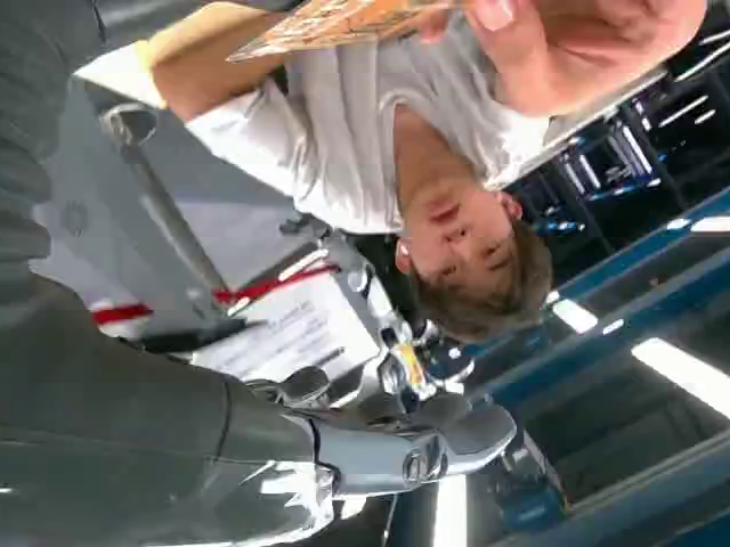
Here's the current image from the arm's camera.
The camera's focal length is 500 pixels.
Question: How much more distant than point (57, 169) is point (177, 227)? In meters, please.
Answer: 0.46

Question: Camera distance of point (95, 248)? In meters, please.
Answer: 1.43

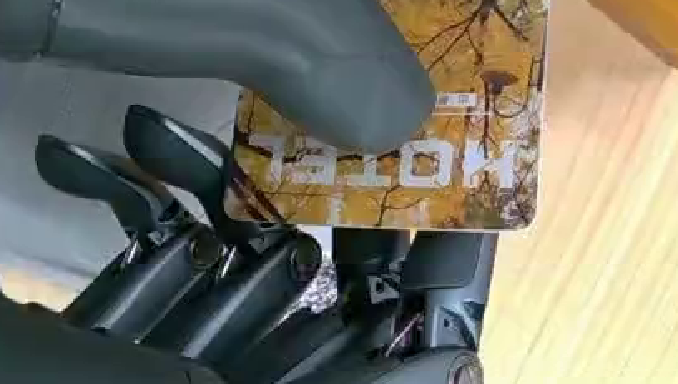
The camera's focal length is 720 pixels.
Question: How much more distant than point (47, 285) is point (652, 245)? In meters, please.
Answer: 0.05

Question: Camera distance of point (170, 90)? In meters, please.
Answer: 0.22

